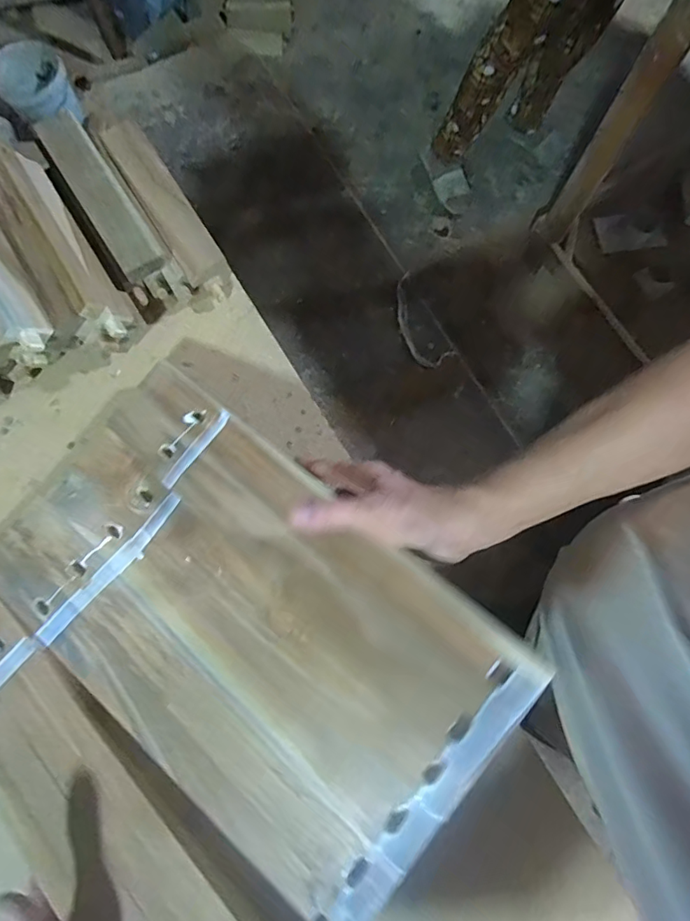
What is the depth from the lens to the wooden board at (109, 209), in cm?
52.9
